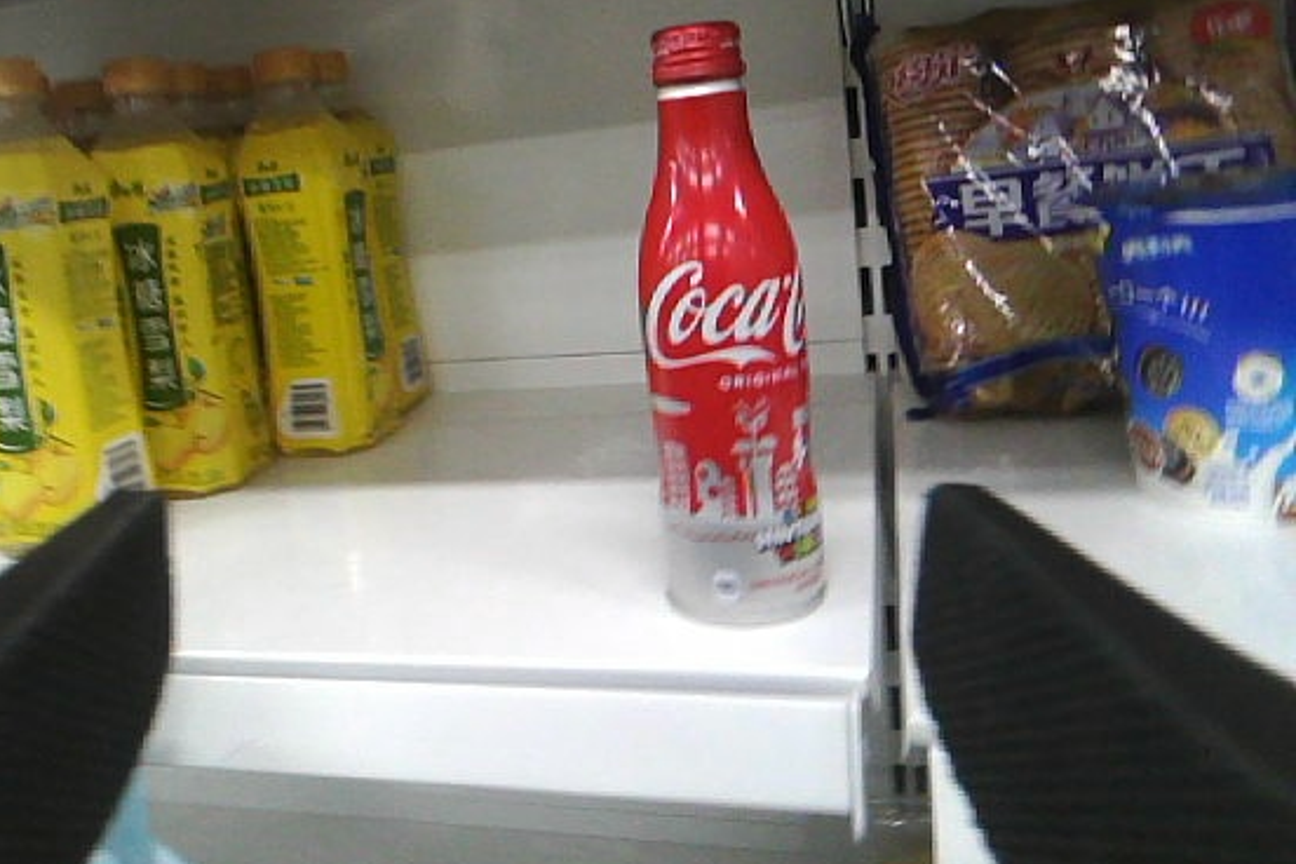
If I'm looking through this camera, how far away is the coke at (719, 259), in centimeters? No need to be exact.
35 cm or so.
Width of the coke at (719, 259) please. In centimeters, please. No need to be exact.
Something like 5 cm.
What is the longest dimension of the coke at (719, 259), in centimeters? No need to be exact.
Looks like 18 cm.
